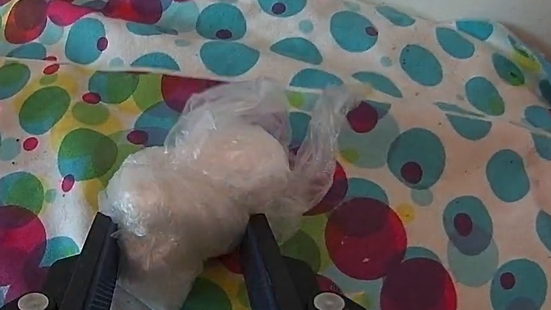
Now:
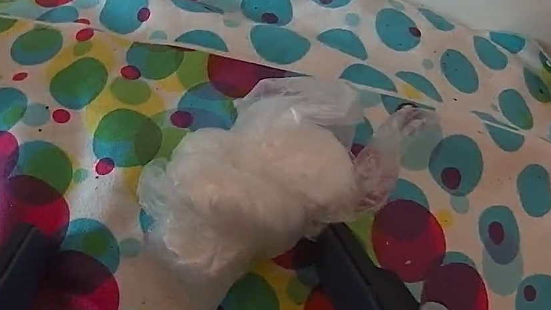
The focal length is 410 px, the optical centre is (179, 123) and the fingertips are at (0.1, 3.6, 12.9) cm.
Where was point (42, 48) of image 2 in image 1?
[11, 82]
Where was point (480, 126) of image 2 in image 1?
[441, 117]
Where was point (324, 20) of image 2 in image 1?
[277, 30]
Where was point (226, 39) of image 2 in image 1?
[178, 59]
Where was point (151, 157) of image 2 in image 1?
[106, 170]
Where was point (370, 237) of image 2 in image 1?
[324, 238]
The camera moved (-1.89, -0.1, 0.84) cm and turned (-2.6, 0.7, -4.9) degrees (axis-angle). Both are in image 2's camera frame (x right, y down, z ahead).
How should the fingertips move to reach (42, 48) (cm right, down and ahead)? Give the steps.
Same point in image 1: (11, 82)
Lens distortion: too large to triangulate
Depth ≈ 17.2 cm
Right of the camera ≈ -6.1 cm
Down from the camera ≈ -3.3 cm
Offset = (right, down, depth) − fingertips = (-6.1, -3.3, 17.2) − (0.1, 3.6, 12.9) = (-6.2, -6.9, 4.3) cm
If I closed now, would that point be between the fingertips? no
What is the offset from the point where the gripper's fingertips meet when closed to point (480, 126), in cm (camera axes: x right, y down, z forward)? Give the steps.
Same point in image 1: (441, 117)
Lens distortion: too large to triangulate
Depth ≈ 13.5 cm
Right of the camera ≈ 12.3 cm
Down from the camera ≈ 0.1 cm
Offset = (right, down, depth) − fingertips = (12.3, 0.1, 13.5) − (0.1, 3.6, 12.9) = (12.2, -3.5, 0.6) cm
If I closed now, would that point be between the fingertips? no
